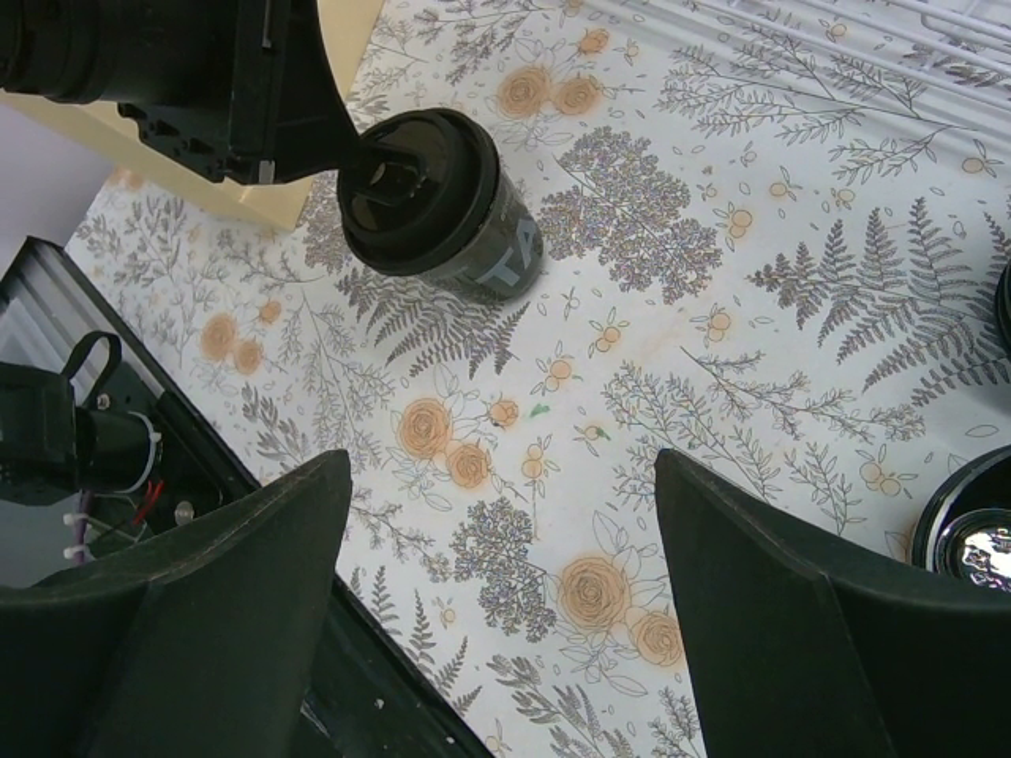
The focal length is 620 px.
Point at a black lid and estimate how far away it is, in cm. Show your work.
Pixel: (405, 237)
Endpoints: (371, 265), (462, 113)
Size in pixels = sqrt((462 - 371)**2 + (265 - 113)**2) = 177 px
Physical size ~ 8.7 cm
Distance = focal length * physical size / size in pixels = 620 * 8.7 / 177 = 30.5 cm
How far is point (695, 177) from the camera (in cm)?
36.1
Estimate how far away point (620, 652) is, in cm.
32.9
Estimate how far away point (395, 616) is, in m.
0.388
